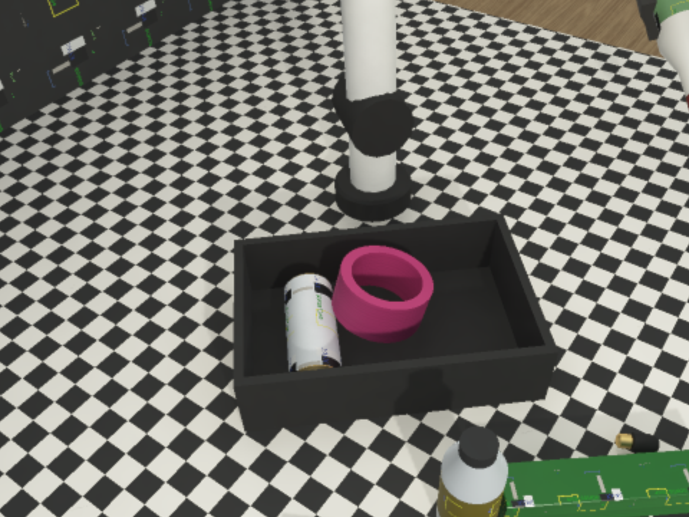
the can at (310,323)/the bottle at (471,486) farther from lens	can
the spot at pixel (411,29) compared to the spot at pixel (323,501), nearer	spot at pixel (323,501)
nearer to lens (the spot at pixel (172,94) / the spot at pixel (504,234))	spot at pixel (504,234)
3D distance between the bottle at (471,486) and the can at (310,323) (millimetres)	243
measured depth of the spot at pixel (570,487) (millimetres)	585
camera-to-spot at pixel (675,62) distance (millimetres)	876
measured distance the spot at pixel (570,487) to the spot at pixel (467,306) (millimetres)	249
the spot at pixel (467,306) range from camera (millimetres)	784
